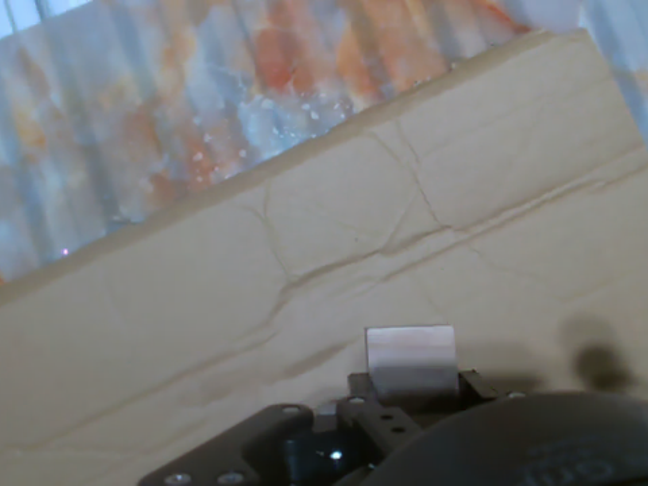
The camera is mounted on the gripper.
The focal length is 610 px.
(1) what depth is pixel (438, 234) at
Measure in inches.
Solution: around 14.1 inches
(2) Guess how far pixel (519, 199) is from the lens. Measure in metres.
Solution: around 0.357 metres
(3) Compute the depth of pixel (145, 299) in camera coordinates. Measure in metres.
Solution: around 0.358 metres
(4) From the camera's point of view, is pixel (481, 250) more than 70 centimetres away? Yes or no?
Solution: no
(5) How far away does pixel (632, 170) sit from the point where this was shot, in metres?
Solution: around 0.356 metres
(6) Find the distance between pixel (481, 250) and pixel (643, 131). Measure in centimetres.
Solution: around 12.1 centimetres
